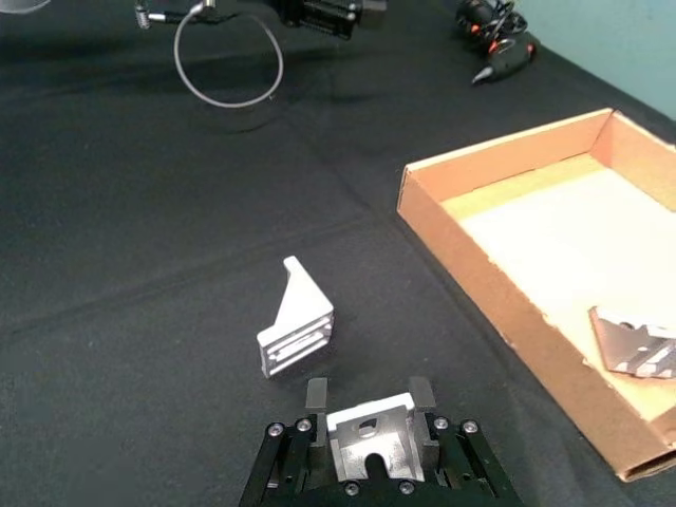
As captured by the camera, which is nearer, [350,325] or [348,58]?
[350,325]

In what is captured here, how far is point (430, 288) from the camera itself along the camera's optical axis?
0.844ft

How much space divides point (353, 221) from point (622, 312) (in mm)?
179

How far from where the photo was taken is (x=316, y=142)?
352 mm

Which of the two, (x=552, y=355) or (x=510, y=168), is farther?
(x=510, y=168)

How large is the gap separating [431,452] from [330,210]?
19.3 cm

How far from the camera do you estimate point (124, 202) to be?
0.964 ft

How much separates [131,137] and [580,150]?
0.38 m

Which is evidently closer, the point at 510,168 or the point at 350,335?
the point at 350,335

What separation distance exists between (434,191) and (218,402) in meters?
0.20

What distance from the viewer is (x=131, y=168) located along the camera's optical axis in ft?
1.04

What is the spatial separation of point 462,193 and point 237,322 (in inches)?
7.50

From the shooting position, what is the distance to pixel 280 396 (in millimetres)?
209

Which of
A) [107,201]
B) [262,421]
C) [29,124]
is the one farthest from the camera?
[29,124]

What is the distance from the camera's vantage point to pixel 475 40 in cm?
48.1

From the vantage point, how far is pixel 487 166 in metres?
0.31

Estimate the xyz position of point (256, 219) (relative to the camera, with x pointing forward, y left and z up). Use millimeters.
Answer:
(289, 56, 25)

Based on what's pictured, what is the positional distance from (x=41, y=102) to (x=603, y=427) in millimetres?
482

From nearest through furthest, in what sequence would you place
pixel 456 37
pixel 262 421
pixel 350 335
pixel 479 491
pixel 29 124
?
pixel 479 491
pixel 262 421
pixel 350 335
pixel 29 124
pixel 456 37

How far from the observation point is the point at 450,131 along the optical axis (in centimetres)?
37.5

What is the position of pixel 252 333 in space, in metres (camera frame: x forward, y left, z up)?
(0.232, 0.047, -0.044)

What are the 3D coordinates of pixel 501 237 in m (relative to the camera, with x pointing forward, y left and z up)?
(0.289, -0.114, 0.012)

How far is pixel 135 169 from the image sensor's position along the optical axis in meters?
0.32
